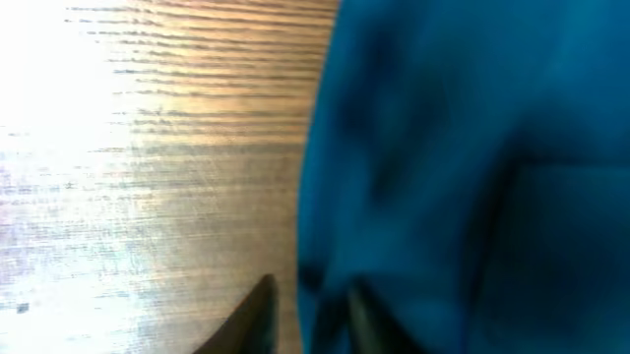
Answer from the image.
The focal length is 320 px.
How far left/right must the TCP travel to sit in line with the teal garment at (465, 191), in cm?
5.5 cm right
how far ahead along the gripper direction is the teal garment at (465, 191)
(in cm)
3.2 cm
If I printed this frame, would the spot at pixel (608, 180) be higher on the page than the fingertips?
Yes
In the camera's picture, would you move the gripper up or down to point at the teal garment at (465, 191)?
Up
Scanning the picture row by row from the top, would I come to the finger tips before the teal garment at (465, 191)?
No
